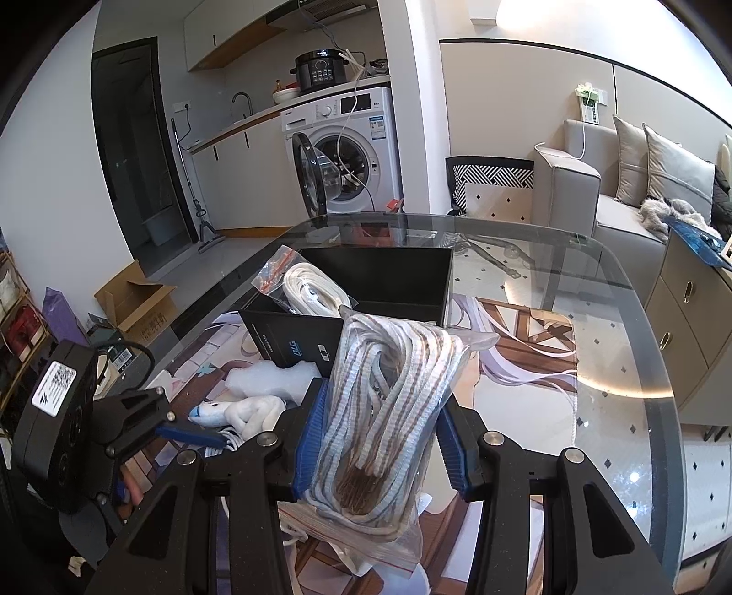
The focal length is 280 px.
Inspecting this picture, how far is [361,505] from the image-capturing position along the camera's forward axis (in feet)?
0.28

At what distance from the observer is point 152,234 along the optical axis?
2369mm

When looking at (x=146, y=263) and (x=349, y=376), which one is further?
(x=146, y=263)

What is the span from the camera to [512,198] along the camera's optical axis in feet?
4.83

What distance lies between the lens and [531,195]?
4.586 feet

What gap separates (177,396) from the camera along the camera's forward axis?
0.25m

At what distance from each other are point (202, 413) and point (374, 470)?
185 millimetres

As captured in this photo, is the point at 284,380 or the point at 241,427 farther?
the point at 284,380

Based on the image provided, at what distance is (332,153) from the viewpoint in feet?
3.91

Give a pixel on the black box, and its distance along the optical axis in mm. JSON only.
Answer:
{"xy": [393, 284], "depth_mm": 303}

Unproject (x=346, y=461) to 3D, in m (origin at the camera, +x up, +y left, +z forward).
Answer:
(-0.054, 0.012, 0.095)

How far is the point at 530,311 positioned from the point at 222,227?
2442 mm

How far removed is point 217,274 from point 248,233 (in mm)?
574

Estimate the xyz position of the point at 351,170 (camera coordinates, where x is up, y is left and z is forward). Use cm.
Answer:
(71.1, 13.5, 122.5)

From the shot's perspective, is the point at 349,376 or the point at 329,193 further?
the point at 329,193

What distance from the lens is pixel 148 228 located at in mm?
2335

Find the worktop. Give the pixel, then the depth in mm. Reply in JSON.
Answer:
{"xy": [618, 365], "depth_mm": 204}

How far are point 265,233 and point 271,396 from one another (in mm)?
1974

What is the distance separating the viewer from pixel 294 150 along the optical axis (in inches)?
46.05
